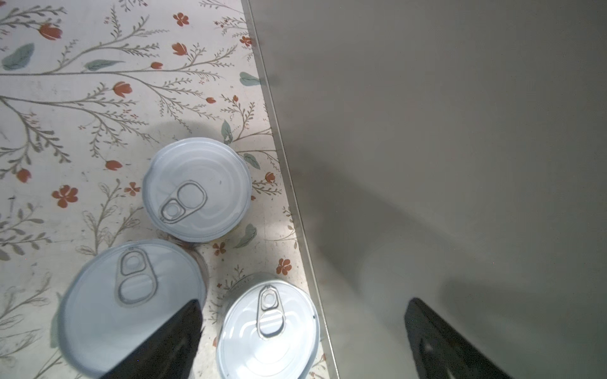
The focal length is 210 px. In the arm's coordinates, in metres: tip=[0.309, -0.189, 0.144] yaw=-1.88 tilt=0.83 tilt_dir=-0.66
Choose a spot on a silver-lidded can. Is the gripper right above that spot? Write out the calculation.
Silver-lidded can: at (268, 340)
Going straight down, the gripper lands at: (267, 291)
Error right in the picture ~ 0.002 m
Error up in the picture ~ -0.030 m
Picture right, in the arm's axes = (cos(yaw), sin(yaw)) = (cos(-1.88), sin(-1.88)) = (-0.304, -0.953)
Picture up, in the arm's axes = (-sin(yaw), cos(yaw)) = (0.953, -0.304)
Move = error right * picture right + error up * picture up = 0.002 * (-0.304, -0.953) + (-0.030) * (0.953, -0.304) = (-0.029, 0.007) m
Goal = tip + move = (0.309, -0.189) + (-0.029, 0.007) = (0.280, -0.182) m
Length of the move = sqrt((-0.029)**2 + 0.007**2) = 0.030 m
Lined up (within 0.02 m)? 0.030 >= 0.02, so no
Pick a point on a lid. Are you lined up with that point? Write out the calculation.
Lid: at (197, 180)
Going straight down, the gripper lands at: (267, 291)
Error right in the picture ~ -0.058 m
Error up in the picture ~ 0.075 m
Picture right, in the arm's axes = (cos(yaw), sin(yaw)) = (cos(-1.88), sin(-1.88)) = (-0.304, -0.953)
Picture up, in the arm's axes = (-sin(yaw), cos(yaw)) = (0.953, -0.304)
Move = error right * picture right + error up * picture up = -0.058 * (-0.304, -0.953) + 0.075 * (0.953, -0.304) = (0.089, 0.032) m
Goal = tip + move = (0.309, -0.189) + (0.089, 0.032) = (0.398, -0.157) m
Length of the move = sqrt(0.089**2 + 0.032**2) = 0.095 m
Lined up (within 0.02 m)? 0.095 >= 0.02, so no
